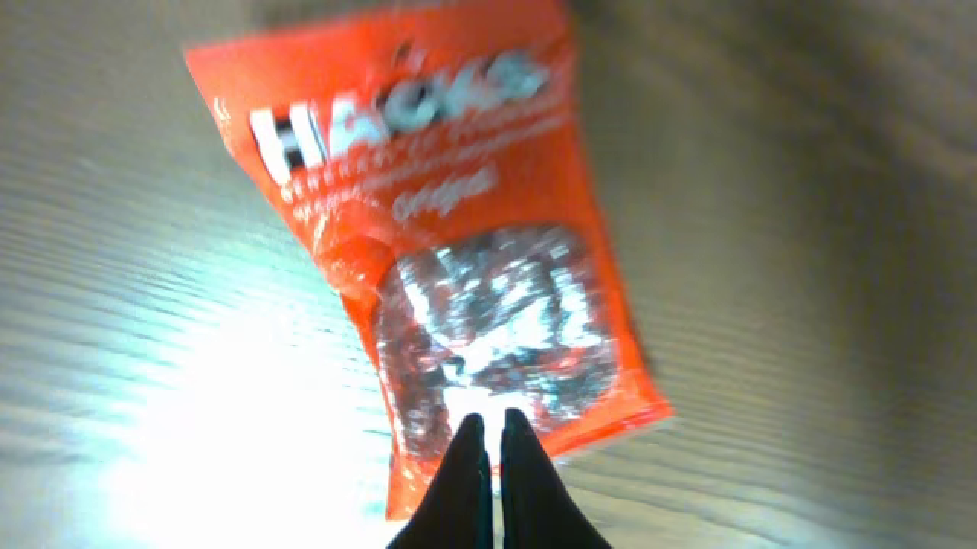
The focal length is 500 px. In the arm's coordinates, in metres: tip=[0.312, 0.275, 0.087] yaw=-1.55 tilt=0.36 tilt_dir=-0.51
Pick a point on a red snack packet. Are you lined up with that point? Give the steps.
Red snack packet: pixel (394, 116)
Going straight down, the gripper lands at: (446, 355)
Error right in the picture ≈ -0.015 m
Error up in the picture ≈ 0.073 m
Picture right, in the arm's axes = (cos(yaw), sin(yaw)) = (cos(-1.55), sin(-1.55)) = (0.021, -1.000)
Picture up, in the arm's axes = (-sin(yaw), cos(yaw)) = (1.000, 0.021)
Move = error right × picture right + error up × picture up = -0.015 × (0.021, -1.000) + 0.073 × (1.000, 0.021) = (0.073, 0.017) m
Goal = tip + move = (0.312, 0.275) + (0.073, 0.017) = (0.385, 0.292) m
Distance to move = √(0.073² + 0.017²) = 0.075 m
Lined up (within 0.02 m)? 0.075 ≥ 0.02, so no
